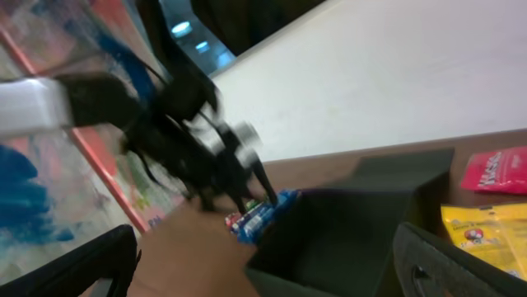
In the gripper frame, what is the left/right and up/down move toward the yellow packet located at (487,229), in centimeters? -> Move 26 cm right and 14 cm down.
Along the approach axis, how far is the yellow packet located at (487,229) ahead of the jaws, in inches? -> 7 in forward.
